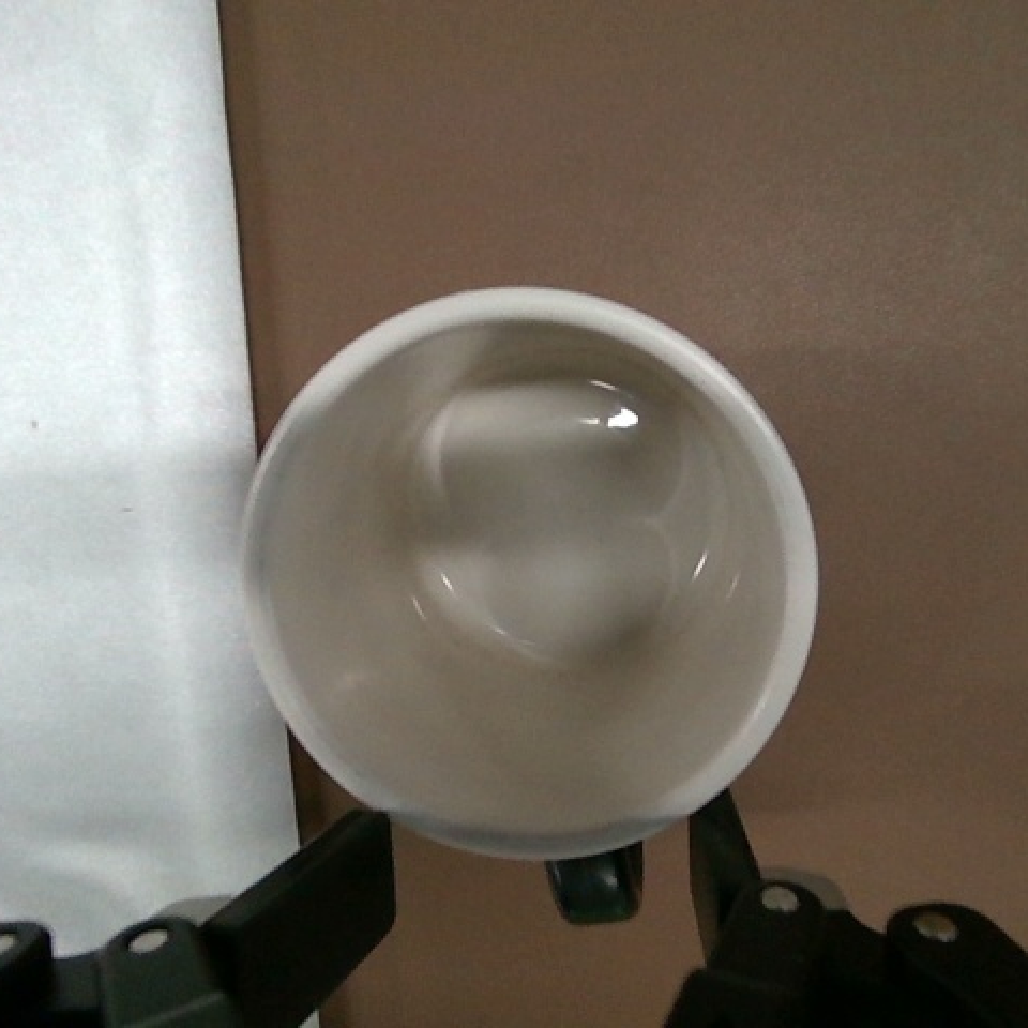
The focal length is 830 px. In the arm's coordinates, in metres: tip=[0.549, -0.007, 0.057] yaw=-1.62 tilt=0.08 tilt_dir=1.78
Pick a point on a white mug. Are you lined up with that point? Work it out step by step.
White mug: pixel (532, 540)
Where the gripper would land: (537, 819)
Offset right in the picture ≈ -0.007 m
Offset up in the picture ≈ 0.048 m
Picture right, in the arm's axes = (cos(yaw), sin(yaw)) = (cos(-1.62), sin(-1.62)) = (-0.049, -0.999)
Picture up, in the arm's axes = (-sin(yaw), cos(yaw)) = (0.999, -0.049)
Move = offset right × picture right + offset up × picture up = -0.007 × (-0.049, -0.999) + 0.048 × (0.999, -0.049) = (0.048, 0.005) m
Target = tip + move = (0.549, -0.007) + (0.048, 0.005) = (0.597, -0.002) m
Distance to move = √(0.048² + 0.005²) = 0.048 m
Lined up (within 0.02 m)? 0.048 ≥ 0.02, so no
